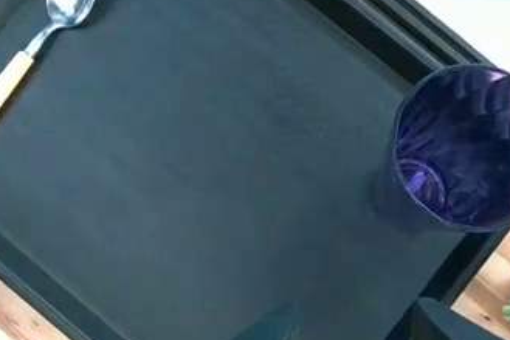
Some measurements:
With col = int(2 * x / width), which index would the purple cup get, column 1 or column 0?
column 1
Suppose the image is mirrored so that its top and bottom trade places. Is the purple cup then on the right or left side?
right
